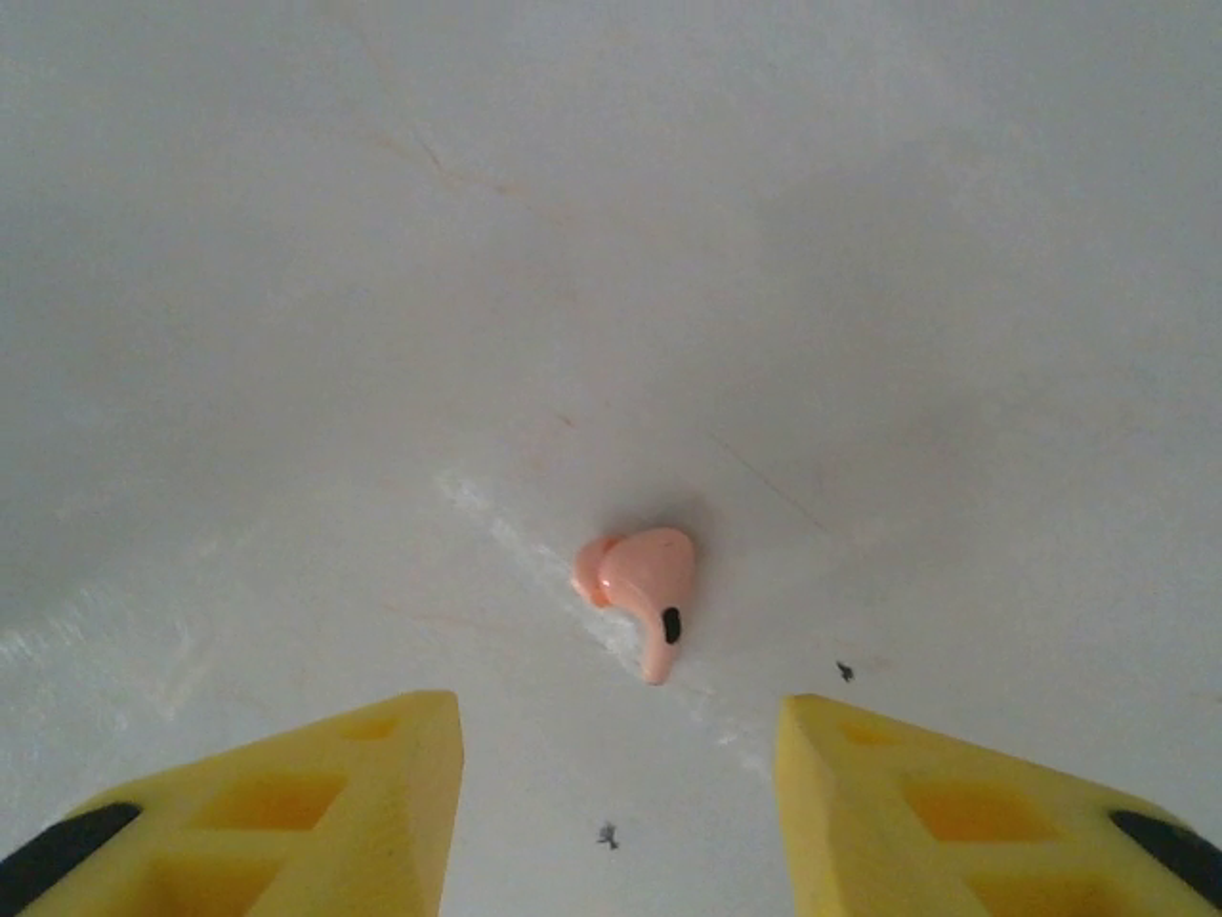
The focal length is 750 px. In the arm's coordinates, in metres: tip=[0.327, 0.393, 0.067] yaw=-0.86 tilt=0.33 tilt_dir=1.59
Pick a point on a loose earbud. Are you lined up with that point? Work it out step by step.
Loose earbud: at (640, 589)
Where the gripper would land: (677, 590)
Gap right in the image ≈ -0.006 m
Gap up in the image ≈ 0.000 m
Image right, in the arm's axes = (cos(yaw), sin(yaw)) = (cos(-0.86), sin(-0.86)) = (0.652, -0.758)
Image up, in the arm's axes = (-sin(yaw), cos(yaw)) = (0.758, 0.652)
Move = gap right · image right + gap up · image up = -0.006 · (0.652, -0.758) + 0.000 · (0.758, 0.652) = (-0.004, 0.005) m
New position = tip + move = (0.327, 0.393) + (-0.004, 0.005) = (0.323, 0.398) m
Distance to move = √((-0.004)² + 0.005²) = 0.006 m
Lined up (within 0.02 m)? 0.006 < 0.02, so yes
